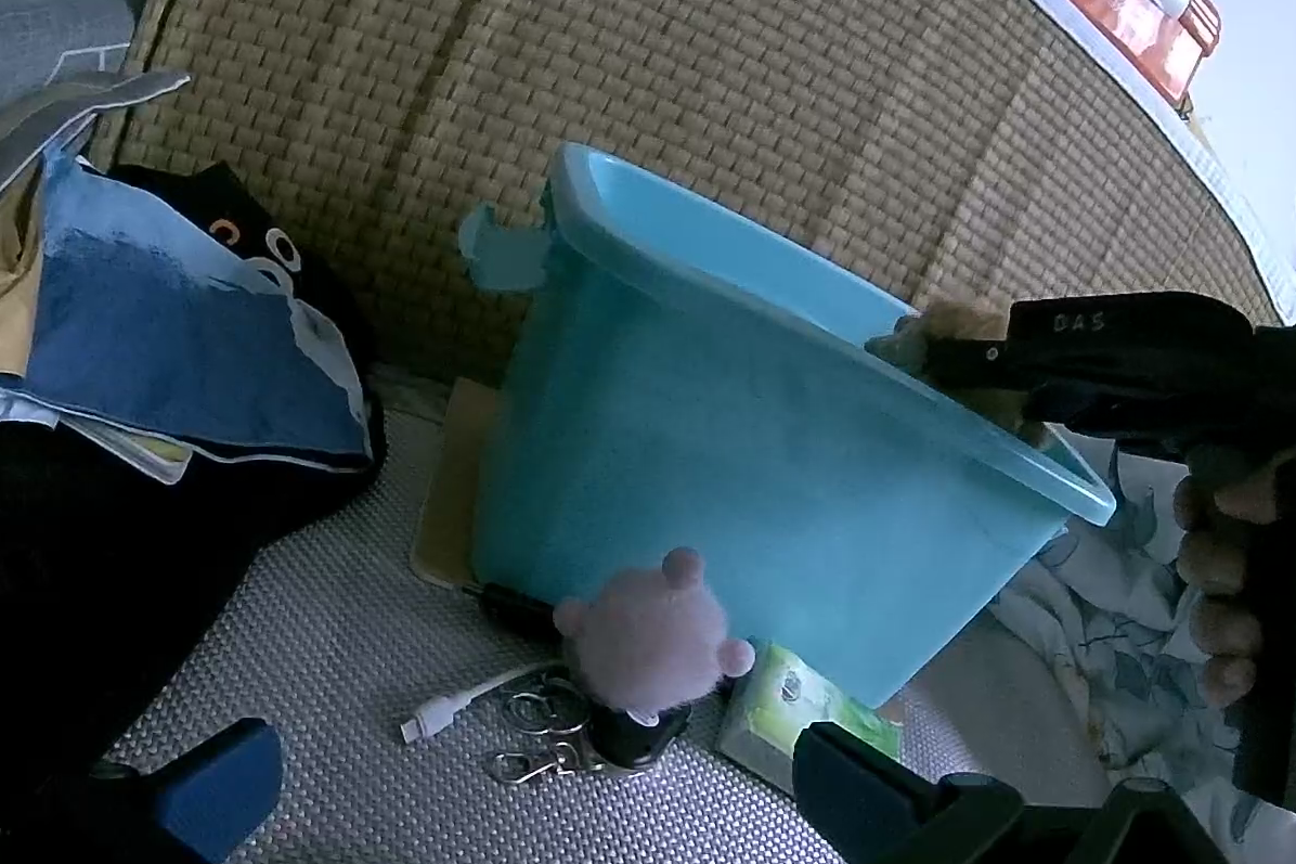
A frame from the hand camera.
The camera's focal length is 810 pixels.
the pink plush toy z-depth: 0.255 metres
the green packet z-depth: 0.293 metres
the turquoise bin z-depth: 0.252 metres
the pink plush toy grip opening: 0.051 metres
